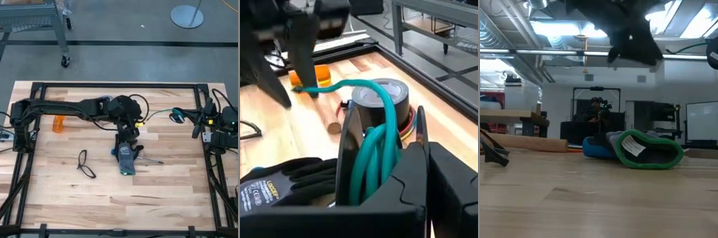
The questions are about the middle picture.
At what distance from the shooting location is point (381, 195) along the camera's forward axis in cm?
6.4

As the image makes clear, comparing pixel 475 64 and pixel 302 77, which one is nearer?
pixel 302 77

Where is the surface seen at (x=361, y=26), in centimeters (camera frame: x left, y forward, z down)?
(-5.1, 368.6, -130.7)

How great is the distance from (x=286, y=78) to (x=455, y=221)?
74.2 cm

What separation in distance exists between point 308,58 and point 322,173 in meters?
0.195

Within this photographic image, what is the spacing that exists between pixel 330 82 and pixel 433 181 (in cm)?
62.7

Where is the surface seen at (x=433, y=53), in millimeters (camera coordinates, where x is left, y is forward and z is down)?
(-792, 2691, -696)

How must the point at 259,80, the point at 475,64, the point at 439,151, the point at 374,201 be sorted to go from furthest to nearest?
the point at 475,64, the point at 259,80, the point at 439,151, the point at 374,201

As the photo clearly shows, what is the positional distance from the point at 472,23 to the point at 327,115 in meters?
1.285

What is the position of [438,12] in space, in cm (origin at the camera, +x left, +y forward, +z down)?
(-53.6, 168.0, -71.7)

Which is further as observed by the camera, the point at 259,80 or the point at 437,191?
the point at 259,80

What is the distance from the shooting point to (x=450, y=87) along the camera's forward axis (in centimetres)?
209.8

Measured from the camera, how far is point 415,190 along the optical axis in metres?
0.065

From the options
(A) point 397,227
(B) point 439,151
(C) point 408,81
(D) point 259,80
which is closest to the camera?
(A) point 397,227

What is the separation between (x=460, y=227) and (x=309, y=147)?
0.457 m

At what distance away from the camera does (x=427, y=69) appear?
2415 mm

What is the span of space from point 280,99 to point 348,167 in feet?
0.521

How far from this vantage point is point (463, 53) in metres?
2.598

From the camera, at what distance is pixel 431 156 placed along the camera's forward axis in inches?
3.39

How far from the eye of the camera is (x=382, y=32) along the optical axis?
3407 mm

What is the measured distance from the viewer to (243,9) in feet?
0.822

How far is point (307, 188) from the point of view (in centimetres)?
37.5

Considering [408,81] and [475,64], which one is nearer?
[408,81]
